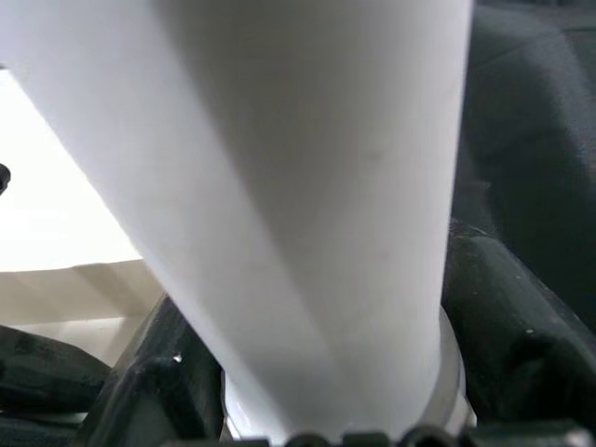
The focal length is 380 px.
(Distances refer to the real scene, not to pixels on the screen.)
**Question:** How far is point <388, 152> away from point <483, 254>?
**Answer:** 3.1 cm.

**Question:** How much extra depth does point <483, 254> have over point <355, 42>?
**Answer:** 2.6 cm.

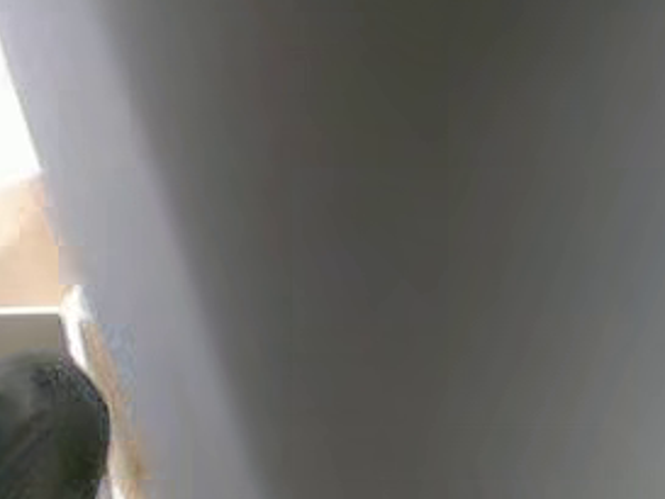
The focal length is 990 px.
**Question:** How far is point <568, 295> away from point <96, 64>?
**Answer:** 2.7 cm.

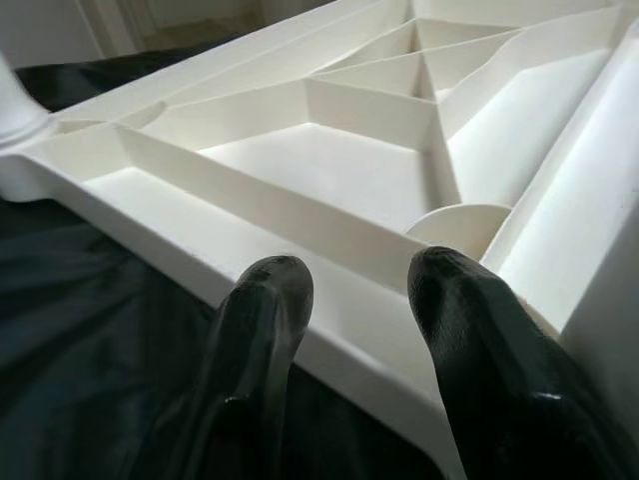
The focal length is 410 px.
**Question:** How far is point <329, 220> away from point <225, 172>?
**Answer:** 6.7 cm.

